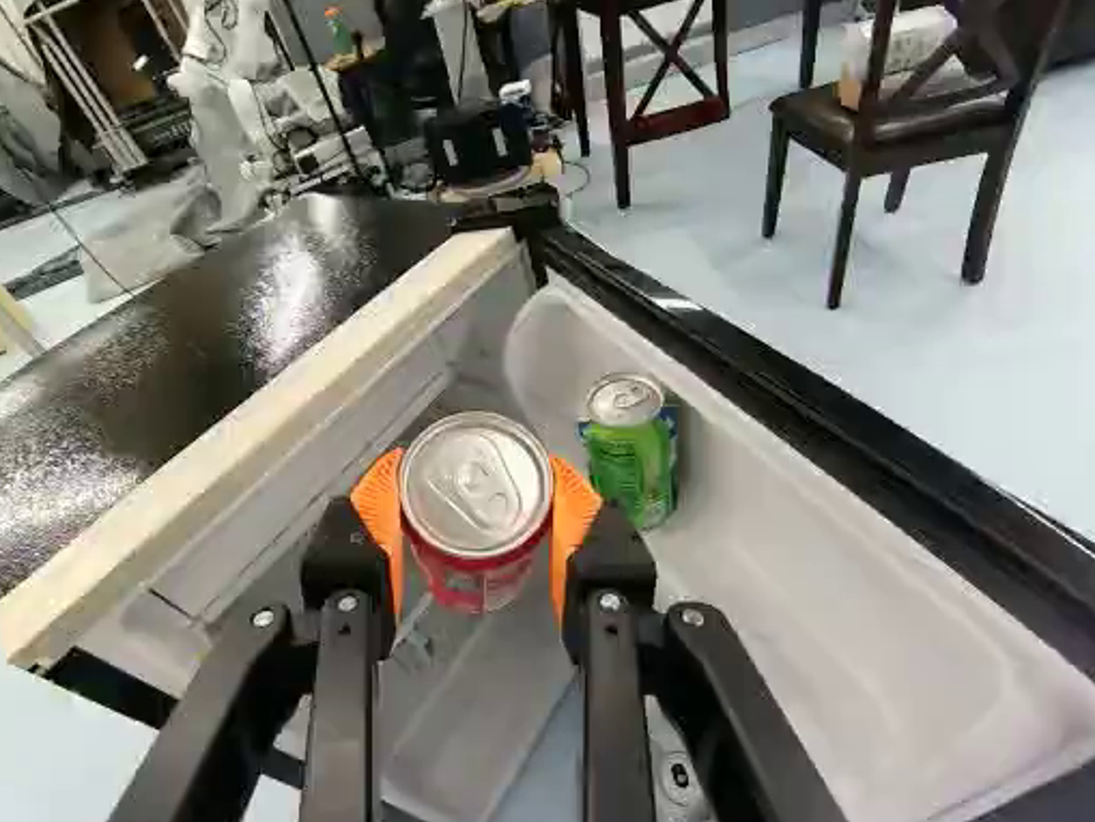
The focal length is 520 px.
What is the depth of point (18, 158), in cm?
629.7
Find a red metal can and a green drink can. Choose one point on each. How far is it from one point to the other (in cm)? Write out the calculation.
Red metal can: at (474, 474), depth ≈ 18.5 cm
Green drink can: at (627, 431), depth ≈ 32.8 cm
Gap across the image ≈ 9.5 cm
Depth gap = 32.8 − 18.5 = 14.3 cm
Total distance = √(gap across the image² + depth gap²) = √(9.5² + 14.3²) = 17.2 cm
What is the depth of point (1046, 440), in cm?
98.1
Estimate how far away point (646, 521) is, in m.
0.38
